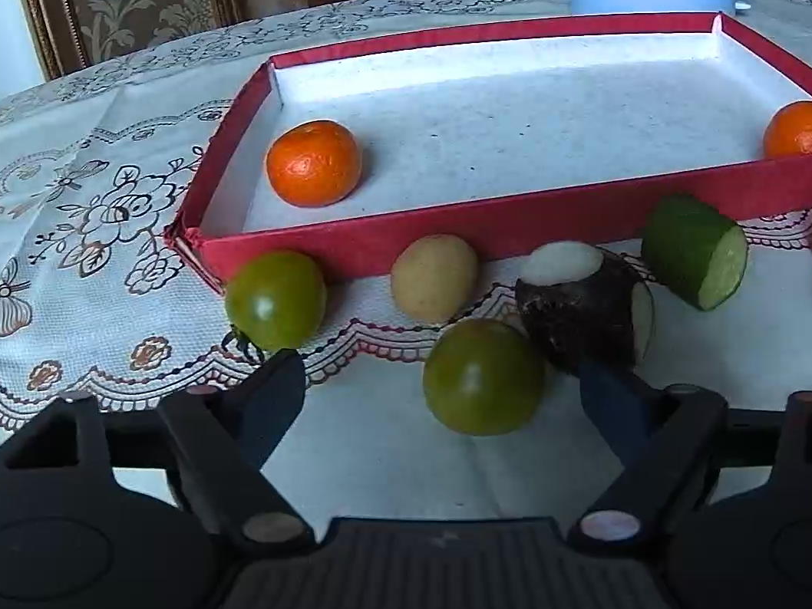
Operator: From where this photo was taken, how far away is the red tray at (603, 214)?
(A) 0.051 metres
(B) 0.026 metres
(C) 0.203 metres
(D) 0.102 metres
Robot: C
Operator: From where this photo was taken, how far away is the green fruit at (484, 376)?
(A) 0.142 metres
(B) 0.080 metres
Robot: A
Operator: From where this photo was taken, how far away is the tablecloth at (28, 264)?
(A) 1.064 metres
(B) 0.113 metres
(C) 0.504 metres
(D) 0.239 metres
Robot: D
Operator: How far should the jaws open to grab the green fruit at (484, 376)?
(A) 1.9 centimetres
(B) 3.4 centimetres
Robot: B
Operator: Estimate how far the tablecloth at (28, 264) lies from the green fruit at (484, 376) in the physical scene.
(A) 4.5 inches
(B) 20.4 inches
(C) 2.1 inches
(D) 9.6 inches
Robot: D
